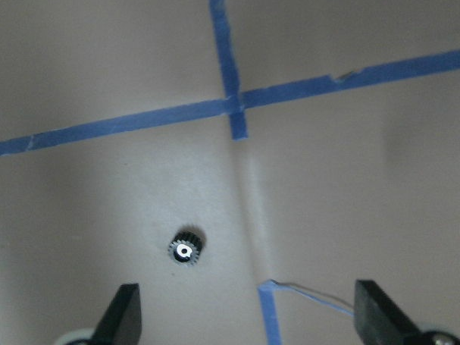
Do we move right or left to line up with the small dark toothed bearing gear?
That's left.
i need the depth for the small dark toothed bearing gear
No need to be exact.
Around 235 mm.
